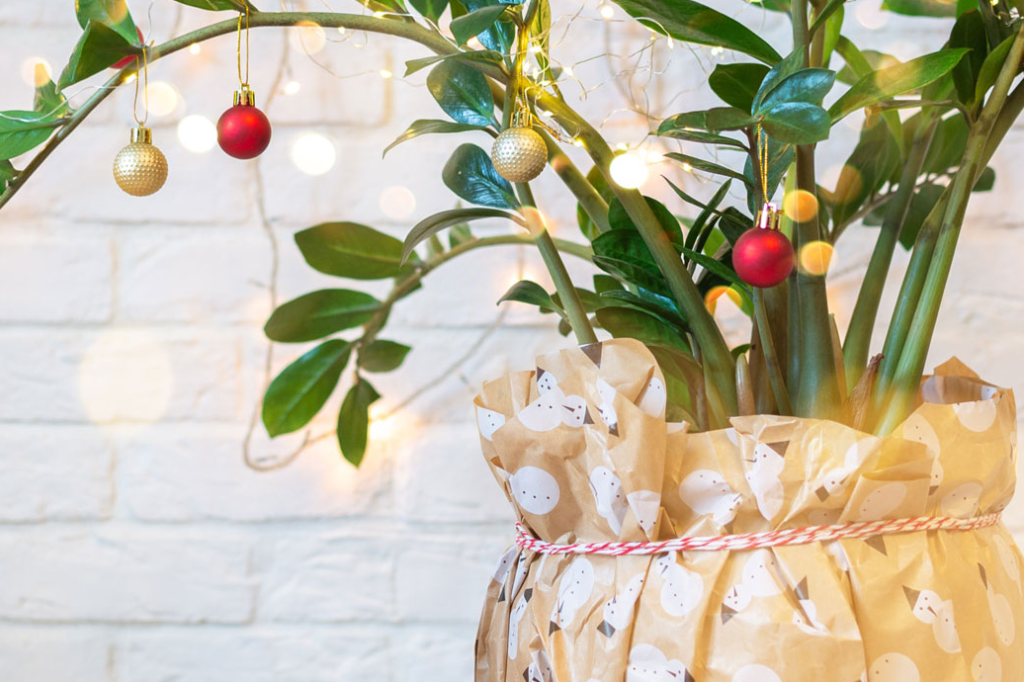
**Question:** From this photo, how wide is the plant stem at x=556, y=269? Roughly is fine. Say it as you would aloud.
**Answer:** Eight millimetres.

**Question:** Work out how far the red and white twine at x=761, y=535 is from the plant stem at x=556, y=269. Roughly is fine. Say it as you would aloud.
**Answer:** One hundred eighty millimetres.

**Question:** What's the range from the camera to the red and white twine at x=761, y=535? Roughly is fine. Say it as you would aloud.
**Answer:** Seven hundred seventy-three millimetres.

